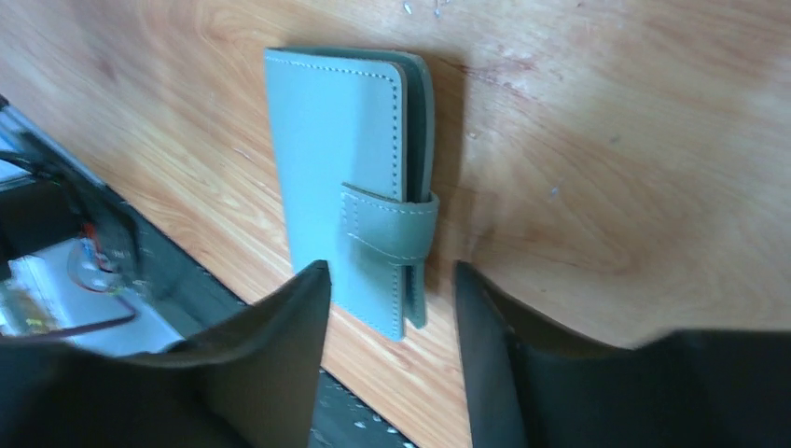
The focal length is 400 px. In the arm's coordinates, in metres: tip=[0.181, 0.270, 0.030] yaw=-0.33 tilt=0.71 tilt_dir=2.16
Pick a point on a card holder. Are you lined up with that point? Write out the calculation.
Card holder: pixel (350, 95)
Going straight down, the gripper lands at: (390, 268)
Gap right in the image ~ -0.012 m
Gap up in the image ~ 0.063 m
Image right, in the arm's axes = (cos(yaw), sin(yaw)) = (cos(-0.33), sin(-0.33)) = (0.946, -0.324)
Image up, in the arm's axes = (-sin(yaw), cos(yaw)) = (0.324, 0.946)
Move = gap right * image right + gap up * image up = -0.012 * (0.946, -0.324) + 0.063 * (0.324, 0.946) = (0.009, 0.063) m
Goal = tip + move = (0.181, 0.270) + (0.009, 0.063) = (0.190, 0.333) m
Distance to move = sqrt(0.009**2 + 0.063**2) = 0.064 m
Lined up (within 0.02 m)? 0.064 >= 0.02, so no
